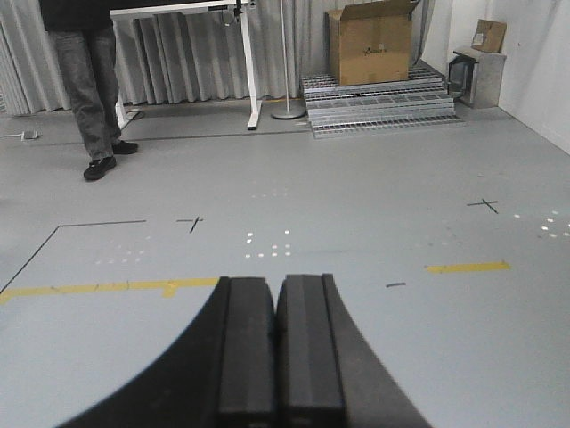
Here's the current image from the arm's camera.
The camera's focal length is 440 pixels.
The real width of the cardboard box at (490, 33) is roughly 0.2 metres.
